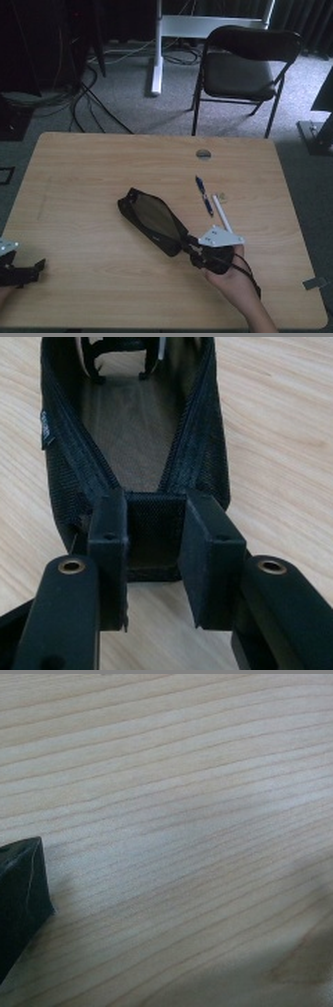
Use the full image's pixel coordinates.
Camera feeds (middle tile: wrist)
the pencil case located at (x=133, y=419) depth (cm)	24.7
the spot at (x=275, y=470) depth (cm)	22.6
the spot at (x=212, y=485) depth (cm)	12.7
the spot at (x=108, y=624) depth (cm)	7.8
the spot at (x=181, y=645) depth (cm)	14.7
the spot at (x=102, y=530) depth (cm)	7.8
